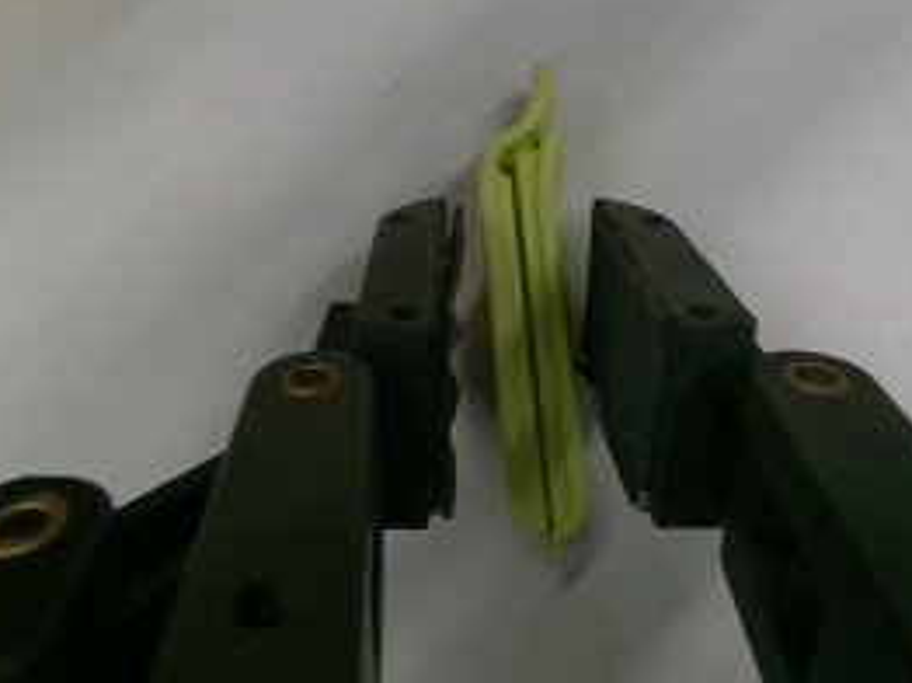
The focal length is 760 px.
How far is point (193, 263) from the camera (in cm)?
12.2
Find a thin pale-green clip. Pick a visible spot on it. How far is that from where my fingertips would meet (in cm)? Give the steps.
Where the fingertips would meet: pixel (534, 315), depth ≈ 11.4 cm
Thin pale-green clip: pixel (516, 165), depth ≈ 10.0 cm
Forward = object depth - fingertip depth = 10.0 - 11.4 = -1.4 cm
Right of the fingertips ≈ -0.3 cm
Down from the fingertips ≈ -2.1 cm
Total distance = sqrt(forward^2 + right^2 + down^2) = sqrt((-1.4)^2 + (-0.3)^2 + (-2.1)^2) = 2.5 cm
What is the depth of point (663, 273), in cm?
8.2
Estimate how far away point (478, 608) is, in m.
0.106
